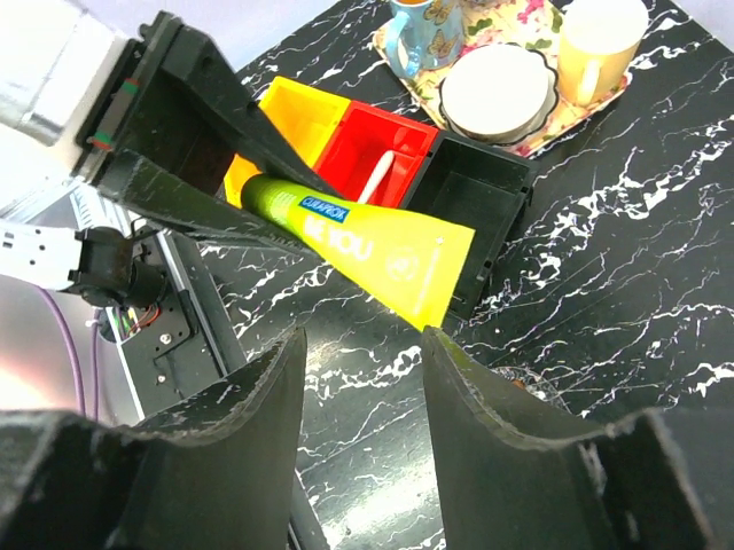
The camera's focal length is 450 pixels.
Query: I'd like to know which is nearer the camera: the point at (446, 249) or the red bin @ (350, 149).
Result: It's the point at (446, 249).
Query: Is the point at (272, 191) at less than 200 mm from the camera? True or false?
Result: false
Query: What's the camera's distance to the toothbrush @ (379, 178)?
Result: 57.7 cm or so.
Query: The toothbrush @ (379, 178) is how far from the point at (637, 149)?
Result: Estimated: 31.0 cm.
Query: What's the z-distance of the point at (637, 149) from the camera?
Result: Roughly 52.7 cm from the viewpoint.
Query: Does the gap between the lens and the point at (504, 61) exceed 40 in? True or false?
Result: false
